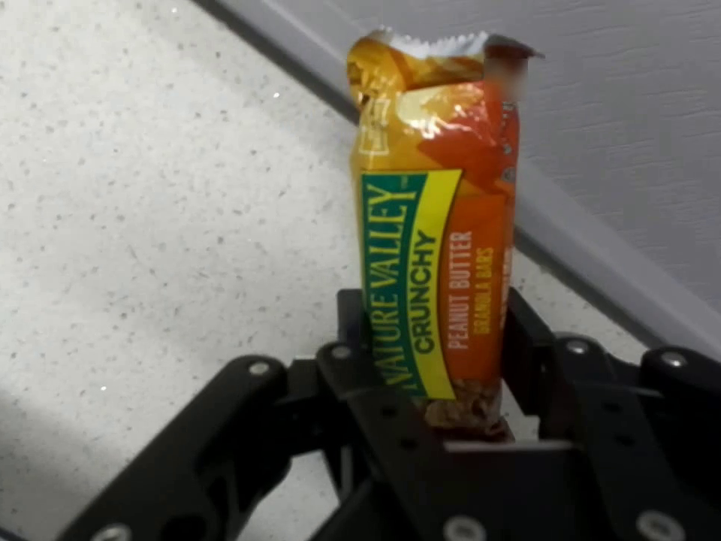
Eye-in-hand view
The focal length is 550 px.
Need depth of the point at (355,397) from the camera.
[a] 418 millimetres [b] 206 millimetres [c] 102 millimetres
c
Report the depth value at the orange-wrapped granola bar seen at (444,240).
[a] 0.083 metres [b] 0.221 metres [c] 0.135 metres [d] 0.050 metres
c
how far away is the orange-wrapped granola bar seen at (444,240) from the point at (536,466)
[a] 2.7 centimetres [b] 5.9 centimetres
b
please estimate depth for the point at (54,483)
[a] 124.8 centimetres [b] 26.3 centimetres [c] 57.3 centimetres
b
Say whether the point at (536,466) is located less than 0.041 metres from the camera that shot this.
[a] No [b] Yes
a
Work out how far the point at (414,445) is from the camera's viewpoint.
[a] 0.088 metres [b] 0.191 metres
a
